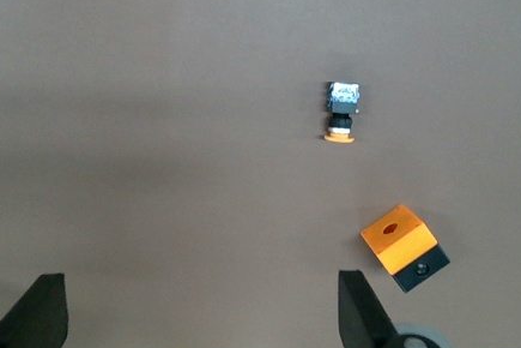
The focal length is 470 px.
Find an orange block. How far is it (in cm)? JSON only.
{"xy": [399, 238], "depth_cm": 57.2}
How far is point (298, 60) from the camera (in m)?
0.613
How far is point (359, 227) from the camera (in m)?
0.645
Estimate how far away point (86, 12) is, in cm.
60.1
